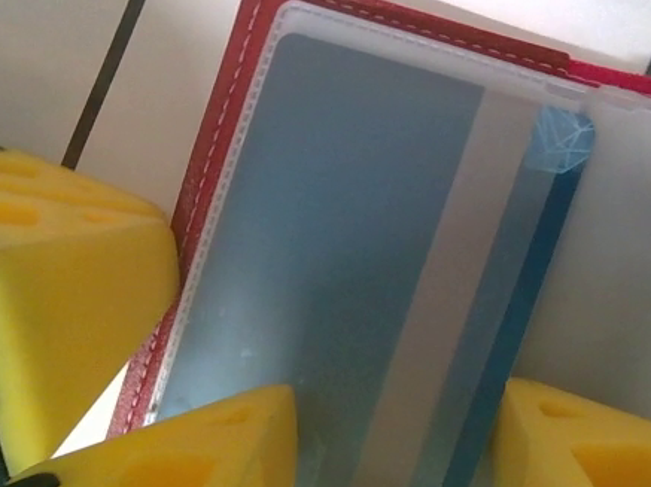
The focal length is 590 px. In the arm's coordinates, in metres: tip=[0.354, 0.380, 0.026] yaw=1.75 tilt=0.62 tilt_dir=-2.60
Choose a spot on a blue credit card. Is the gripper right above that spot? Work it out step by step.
Blue credit card: pixel (397, 204)
Going straight down, the gripper lands at: (393, 411)
Offset right in the image ≈ 0.002 m
Offset up in the image ≈ 0.033 m
Image right, in the arm's axes = (cos(yaw), sin(yaw)) = (cos(1.75), sin(1.75)) = (-0.178, 0.984)
Image up, in the arm's axes = (-sin(yaw), cos(yaw)) = (-0.984, -0.178)
Move = offset right × image right + offset up × image up = 0.002 × (-0.178, 0.984) + 0.033 × (-0.984, -0.178) = (-0.033, -0.004) m
Target = tip + move = (0.354, 0.380) + (-0.033, -0.004) = (0.321, 0.376) m
Distance to move = √((-0.033)² + (-0.004)²) = 0.033 m
Lined up (within 0.02 m)? 0.033 ≥ 0.02, so no
